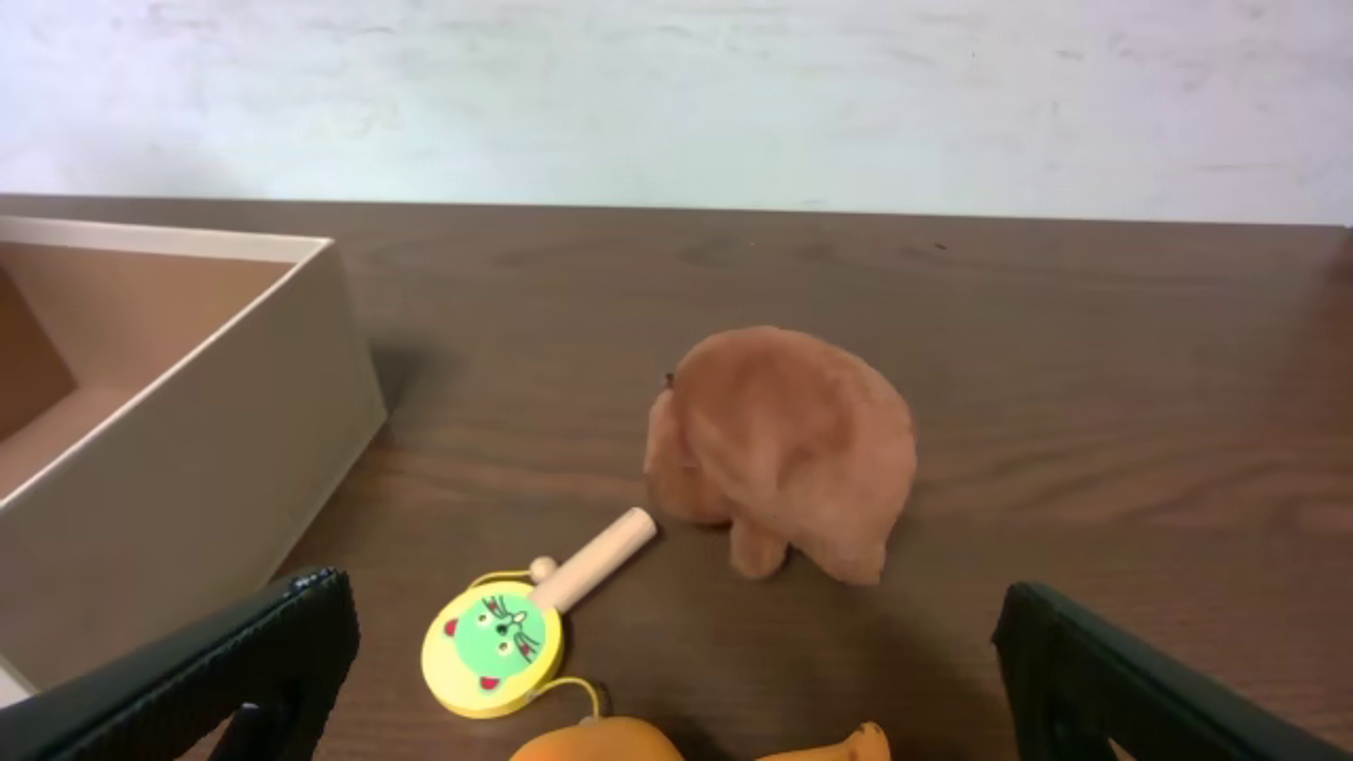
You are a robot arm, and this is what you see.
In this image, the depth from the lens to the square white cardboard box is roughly 22.6 cm.
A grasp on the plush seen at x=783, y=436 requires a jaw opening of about 10.6 cm.
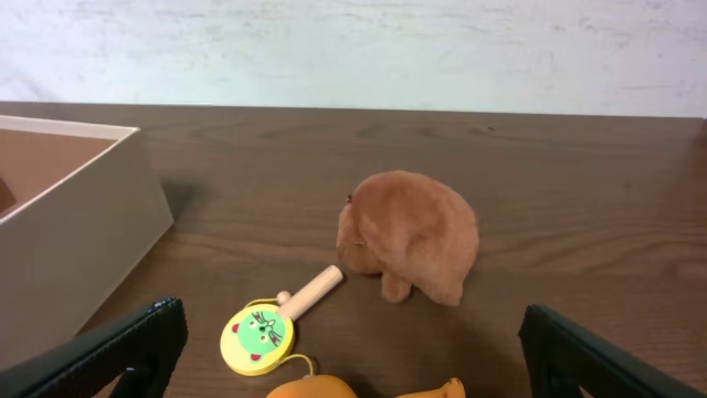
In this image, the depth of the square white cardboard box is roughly 25.1 cm.
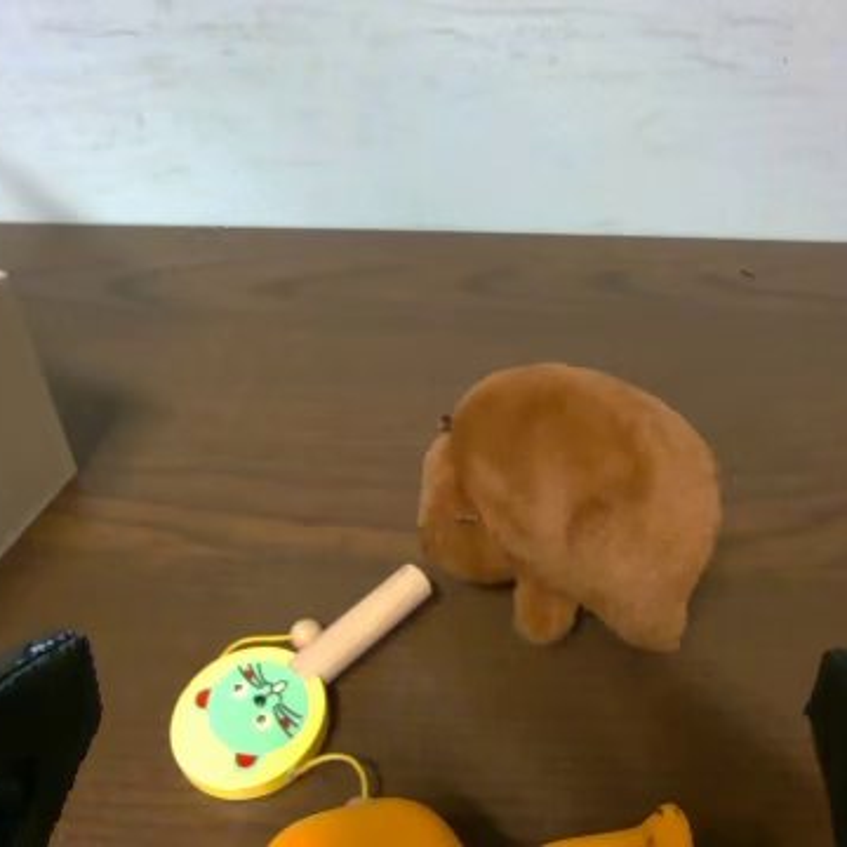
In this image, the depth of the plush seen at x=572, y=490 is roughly 24.5 cm.
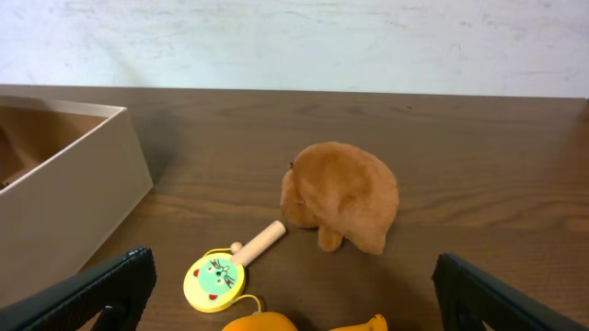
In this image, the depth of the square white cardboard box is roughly 24.6 cm.
